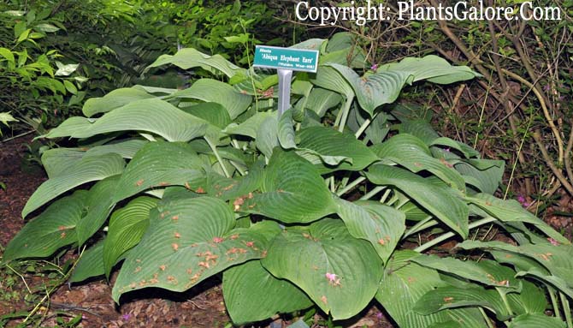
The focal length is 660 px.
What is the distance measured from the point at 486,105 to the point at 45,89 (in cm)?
226

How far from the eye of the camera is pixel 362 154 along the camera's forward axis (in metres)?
2.56

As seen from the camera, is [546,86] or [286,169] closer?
[286,169]

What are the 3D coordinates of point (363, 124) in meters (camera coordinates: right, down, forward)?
(0.36, -0.18, 3.04)

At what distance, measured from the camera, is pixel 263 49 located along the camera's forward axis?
8.29ft

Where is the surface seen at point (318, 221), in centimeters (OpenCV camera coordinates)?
(13, 22, 257)

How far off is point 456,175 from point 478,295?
20.3 inches

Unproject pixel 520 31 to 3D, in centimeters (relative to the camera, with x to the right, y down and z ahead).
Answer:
(105, -59, 296)

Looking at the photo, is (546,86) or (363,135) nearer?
(546,86)

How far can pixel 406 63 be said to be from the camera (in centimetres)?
298

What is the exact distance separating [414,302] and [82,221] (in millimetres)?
1320

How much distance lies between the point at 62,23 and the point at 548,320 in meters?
2.81

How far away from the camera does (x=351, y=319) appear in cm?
282

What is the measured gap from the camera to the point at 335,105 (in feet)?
10.9

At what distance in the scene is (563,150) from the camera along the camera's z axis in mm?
3055

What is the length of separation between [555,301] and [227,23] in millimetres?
2425

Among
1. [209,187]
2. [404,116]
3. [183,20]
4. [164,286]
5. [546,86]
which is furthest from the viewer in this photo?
[183,20]

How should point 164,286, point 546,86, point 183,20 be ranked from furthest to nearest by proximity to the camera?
point 183,20 > point 546,86 > point 164,286

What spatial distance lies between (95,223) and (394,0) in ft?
5.97

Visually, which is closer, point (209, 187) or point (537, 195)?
point (209, 187)

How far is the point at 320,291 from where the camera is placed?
2.17m

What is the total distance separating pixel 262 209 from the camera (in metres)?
2.35

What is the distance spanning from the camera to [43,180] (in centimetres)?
414
